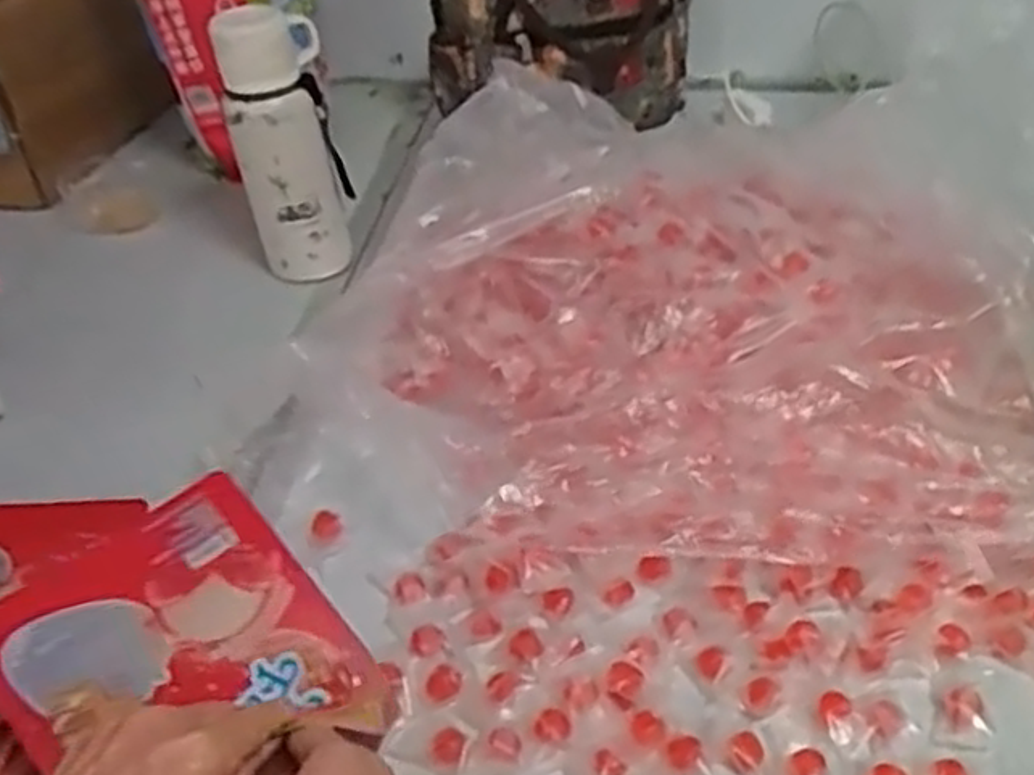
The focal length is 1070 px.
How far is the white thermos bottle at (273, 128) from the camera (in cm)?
90.0
